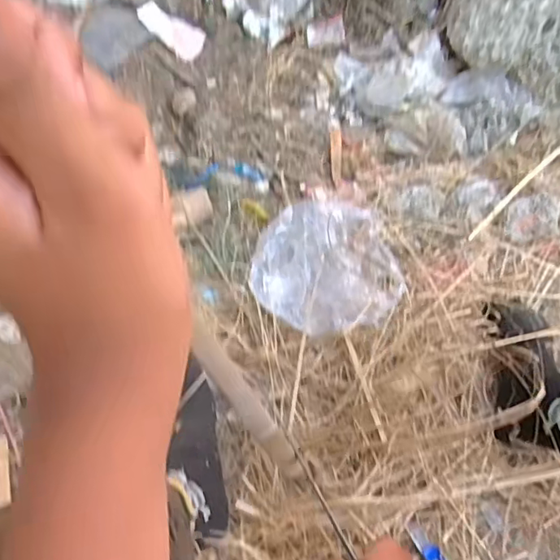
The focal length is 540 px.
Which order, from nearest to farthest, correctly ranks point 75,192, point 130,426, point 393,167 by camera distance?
point 75,192
point 130,426
point 393,167

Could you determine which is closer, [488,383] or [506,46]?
[488,383]

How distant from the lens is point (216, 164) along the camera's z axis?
926 mm

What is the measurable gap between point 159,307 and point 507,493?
2.100 feet

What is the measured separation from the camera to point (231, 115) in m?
1.00

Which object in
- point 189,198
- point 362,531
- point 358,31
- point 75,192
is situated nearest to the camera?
point 75,192

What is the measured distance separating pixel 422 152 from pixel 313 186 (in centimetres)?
20.0

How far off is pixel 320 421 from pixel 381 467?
0.11m

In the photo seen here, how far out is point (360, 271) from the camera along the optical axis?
0.76 metres

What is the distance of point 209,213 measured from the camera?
87.1cm

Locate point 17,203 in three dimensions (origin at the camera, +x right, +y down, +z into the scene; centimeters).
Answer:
(-6.8, -1.9, 15.4)

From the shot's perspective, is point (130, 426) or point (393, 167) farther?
point (393, 167)

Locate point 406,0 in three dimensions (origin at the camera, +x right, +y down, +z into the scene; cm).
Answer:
(23.8, -51.0, 104.5)

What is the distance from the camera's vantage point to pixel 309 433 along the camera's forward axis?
2.290ft

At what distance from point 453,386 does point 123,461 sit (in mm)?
607

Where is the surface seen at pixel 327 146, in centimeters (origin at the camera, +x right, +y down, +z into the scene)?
(8.6, -22.7, 96.6)

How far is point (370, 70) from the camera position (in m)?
1.03

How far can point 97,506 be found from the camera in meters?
0.18

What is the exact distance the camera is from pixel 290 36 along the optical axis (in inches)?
43.52

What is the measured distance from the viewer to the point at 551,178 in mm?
908

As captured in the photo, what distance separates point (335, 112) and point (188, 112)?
26.0cm

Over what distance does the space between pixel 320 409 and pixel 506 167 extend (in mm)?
545
